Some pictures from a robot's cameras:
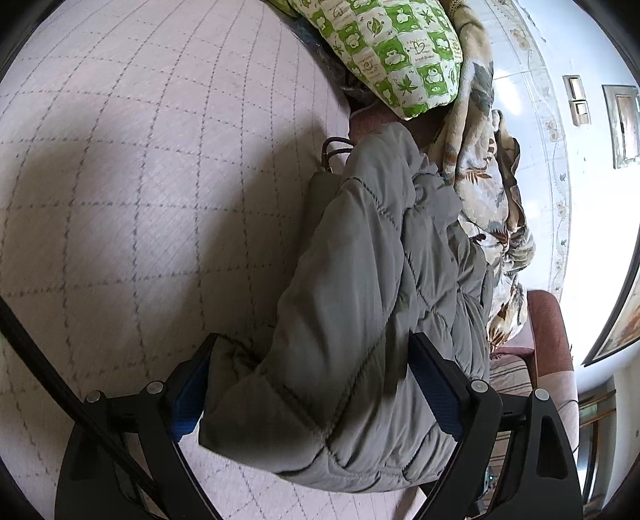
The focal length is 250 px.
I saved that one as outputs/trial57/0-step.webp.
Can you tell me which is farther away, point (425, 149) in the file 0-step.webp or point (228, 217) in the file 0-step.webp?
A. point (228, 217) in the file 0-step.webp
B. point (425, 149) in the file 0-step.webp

B.

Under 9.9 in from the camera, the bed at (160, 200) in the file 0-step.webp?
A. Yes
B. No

A.

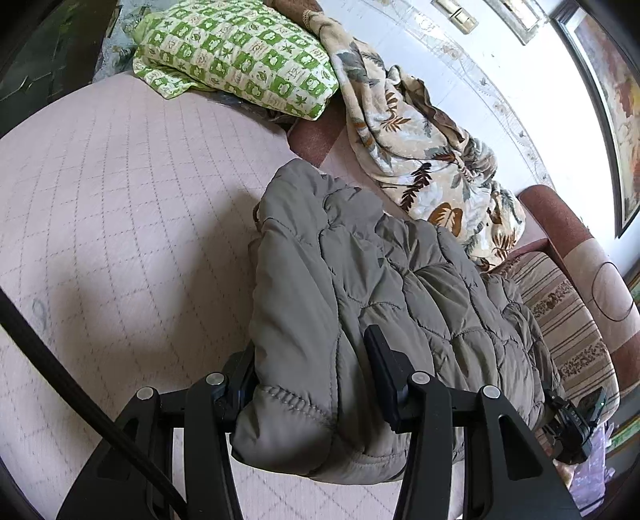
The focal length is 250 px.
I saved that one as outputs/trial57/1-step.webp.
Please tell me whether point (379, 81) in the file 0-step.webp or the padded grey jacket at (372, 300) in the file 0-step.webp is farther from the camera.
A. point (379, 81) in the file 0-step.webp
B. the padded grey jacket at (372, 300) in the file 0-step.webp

A.

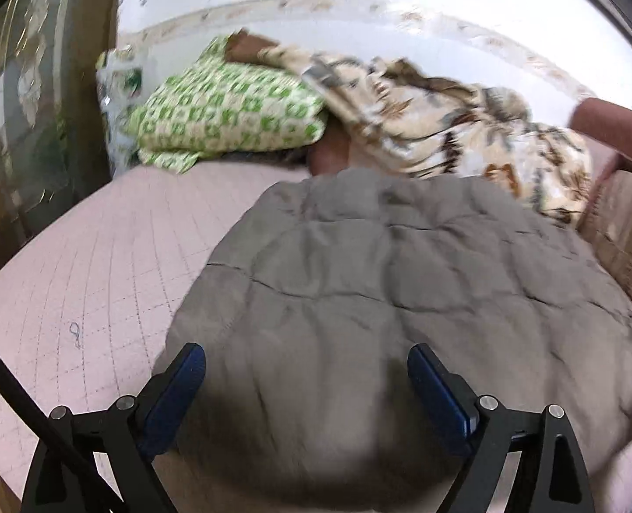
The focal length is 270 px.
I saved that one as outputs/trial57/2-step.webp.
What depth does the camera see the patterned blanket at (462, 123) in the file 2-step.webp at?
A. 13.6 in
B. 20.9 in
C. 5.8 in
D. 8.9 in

B.

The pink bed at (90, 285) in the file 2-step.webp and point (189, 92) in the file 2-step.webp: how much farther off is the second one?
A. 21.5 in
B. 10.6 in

B.

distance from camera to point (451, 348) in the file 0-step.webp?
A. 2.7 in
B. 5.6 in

B.

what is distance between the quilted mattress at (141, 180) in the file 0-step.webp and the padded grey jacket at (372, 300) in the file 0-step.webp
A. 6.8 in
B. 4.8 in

B.

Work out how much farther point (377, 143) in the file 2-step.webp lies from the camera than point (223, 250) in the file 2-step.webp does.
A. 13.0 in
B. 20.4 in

A.

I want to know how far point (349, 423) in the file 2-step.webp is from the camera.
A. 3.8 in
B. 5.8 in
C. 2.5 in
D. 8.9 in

A.

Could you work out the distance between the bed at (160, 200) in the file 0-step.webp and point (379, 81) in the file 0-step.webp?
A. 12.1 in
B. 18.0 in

A.

